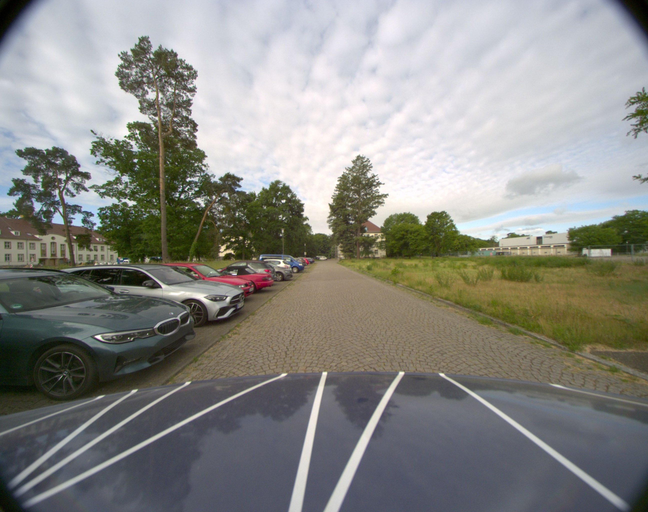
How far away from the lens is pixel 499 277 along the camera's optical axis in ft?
45.0

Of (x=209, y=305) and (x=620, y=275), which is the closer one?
(x=209, y=305)

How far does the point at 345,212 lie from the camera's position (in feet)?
202

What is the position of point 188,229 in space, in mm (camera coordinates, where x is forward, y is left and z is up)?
(43152, 25962, 5557)

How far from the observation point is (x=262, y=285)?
10.0m

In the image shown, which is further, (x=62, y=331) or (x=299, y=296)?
(x=299, y=296)

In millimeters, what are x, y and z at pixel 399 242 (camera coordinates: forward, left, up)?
(68330, -22211, 4902)

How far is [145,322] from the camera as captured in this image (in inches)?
133

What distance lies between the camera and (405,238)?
2673 inches

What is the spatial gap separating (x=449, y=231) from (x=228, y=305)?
178ft

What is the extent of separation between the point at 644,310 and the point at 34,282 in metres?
12.7

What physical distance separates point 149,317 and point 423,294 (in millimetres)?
8848

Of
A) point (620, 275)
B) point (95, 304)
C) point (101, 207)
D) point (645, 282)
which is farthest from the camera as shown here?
point (101, 207)

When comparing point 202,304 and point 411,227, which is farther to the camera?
point 411,227

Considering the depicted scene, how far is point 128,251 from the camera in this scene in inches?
2411

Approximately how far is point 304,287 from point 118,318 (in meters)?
9.56

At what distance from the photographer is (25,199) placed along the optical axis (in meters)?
36.3

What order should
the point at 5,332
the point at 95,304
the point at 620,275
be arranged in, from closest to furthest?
1. the point at 5,332
2. the point at 95,304
3. the point at 620,275

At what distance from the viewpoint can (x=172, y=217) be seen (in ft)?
141

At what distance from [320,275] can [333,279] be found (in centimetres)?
438

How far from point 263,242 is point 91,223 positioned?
33.3m

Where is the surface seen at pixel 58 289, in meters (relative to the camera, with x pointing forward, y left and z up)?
(3.79, 4.45, -0.51)

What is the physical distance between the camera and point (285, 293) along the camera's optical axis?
36.7 feet
